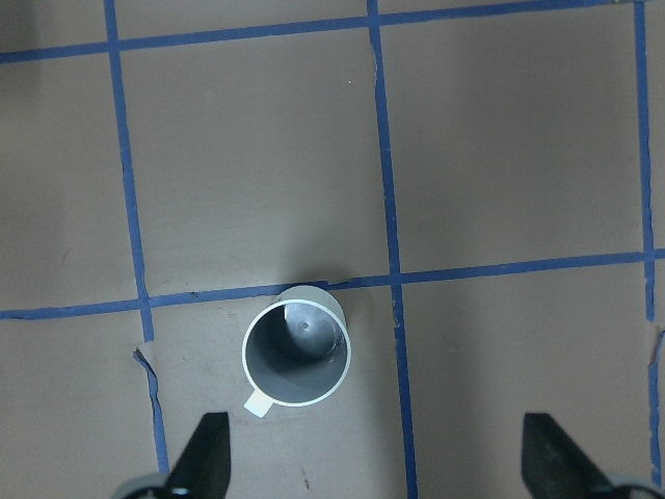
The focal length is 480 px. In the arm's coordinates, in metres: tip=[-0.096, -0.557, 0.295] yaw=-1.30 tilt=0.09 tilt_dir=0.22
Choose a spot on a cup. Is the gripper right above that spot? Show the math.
Cup: pixel (296, 345)
Going straight down, the gripper lands at: (350, 303)
Offset right in the image ≈ -0.051 m
Offset up in the image ≈ -0.040 m
Image right, in the arm's axes = (cos(yaw), sin(yaw)) = (cos(-1.30), sin(-1.30)) = (0.267, -0.964)
Image up, in the arm's axes = (-sin(yaw), cos(yaw)) = (0.964, 0.267)
Move = offset right * image right + offset up * image up = -0.051 * (0.267, -0.964) + (-0.040) * (0.964, 0.267) = (-0.052, 0.038) m
Target = tip + move = (-0.096, -0.557) + (-0.052, 0.038) = (-0.148, -0.519) m
Length of the move = sqrt((-0.052)^2 + 0.038^2) = 0.064 m
Lined up (within 0.02 m)? 0.064 >= 0.02, so no
